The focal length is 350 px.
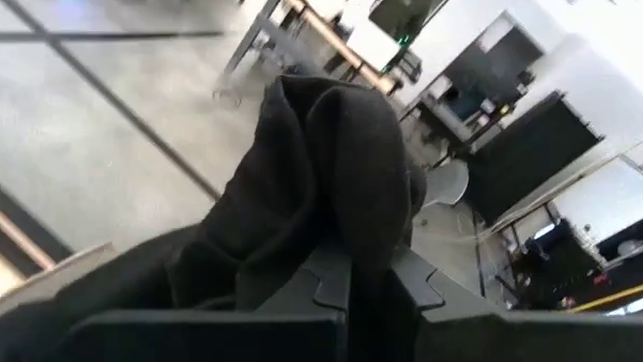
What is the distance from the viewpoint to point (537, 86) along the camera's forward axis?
423.9 centimetres

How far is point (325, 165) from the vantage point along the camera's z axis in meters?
0.09

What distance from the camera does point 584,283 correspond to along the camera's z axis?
175.1 cm

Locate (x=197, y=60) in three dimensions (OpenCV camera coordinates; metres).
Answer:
(-1.081, -1.049, 3.025)

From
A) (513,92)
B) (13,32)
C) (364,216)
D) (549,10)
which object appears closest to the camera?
(364,216)

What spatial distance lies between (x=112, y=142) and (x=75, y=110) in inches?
10.16

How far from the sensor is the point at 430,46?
404.9 centimetres

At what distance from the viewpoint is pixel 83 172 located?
5.456 feet

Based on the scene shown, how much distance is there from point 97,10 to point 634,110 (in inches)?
215.83

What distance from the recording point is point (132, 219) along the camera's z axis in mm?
1660

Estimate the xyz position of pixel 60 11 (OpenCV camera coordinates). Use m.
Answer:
(-1.727, -1.123, 2.283)

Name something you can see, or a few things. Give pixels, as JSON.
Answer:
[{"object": "black garment", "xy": [337, 159]}]

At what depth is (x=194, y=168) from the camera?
2.15m

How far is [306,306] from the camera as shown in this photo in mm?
59

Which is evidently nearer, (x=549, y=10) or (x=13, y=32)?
(x=13, y=32)

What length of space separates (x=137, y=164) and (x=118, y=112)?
0.40 metres

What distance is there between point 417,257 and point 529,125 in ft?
17.24

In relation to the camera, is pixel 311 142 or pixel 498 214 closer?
pixel 311 142
